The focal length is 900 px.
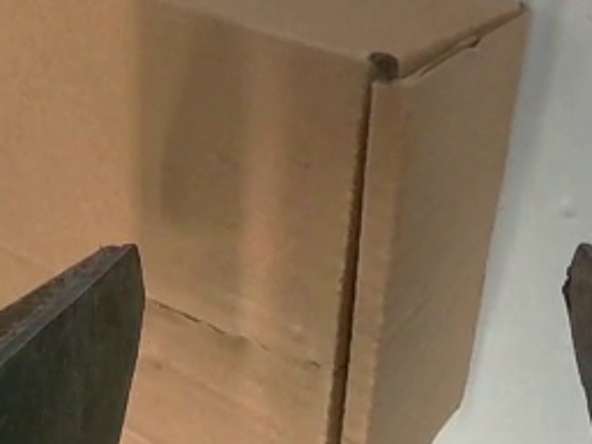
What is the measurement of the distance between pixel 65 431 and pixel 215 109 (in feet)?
0.182

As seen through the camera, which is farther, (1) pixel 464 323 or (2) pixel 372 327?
(1) pixel 464 323

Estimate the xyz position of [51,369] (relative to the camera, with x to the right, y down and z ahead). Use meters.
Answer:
(-0.029, 0.017, 0.112)

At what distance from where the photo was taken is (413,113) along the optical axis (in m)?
0.130

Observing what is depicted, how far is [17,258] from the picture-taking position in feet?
0.639

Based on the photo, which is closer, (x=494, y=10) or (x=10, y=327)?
(x=10, y=327)

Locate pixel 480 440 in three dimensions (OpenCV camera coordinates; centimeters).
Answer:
(4.2, 5.0, 21.0)

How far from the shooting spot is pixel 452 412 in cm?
20.2

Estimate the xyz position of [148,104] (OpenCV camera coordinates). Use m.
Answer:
(-0.025, -0.020, 0.155)

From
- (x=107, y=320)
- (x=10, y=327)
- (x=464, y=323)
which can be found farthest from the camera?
(x=464, y=323)

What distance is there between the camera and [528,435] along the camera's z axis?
202 millimetres

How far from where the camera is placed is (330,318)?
150 mm

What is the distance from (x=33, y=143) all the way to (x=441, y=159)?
80 mm

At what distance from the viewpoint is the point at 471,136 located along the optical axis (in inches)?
6.10

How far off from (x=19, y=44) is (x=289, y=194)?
0.062 meters

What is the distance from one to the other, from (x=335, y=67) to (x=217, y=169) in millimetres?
31

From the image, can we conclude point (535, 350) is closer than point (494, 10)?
No

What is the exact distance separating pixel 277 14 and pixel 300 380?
0.062m

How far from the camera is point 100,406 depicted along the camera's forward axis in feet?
0.433

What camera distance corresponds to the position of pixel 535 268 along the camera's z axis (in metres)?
0.183

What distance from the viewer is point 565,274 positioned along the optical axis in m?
0.180

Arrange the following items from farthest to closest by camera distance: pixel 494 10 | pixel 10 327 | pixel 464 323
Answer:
1. pixel 464 323
2. pixel 494 10
3. pixel 10 327

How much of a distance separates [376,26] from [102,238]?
0.069 metres
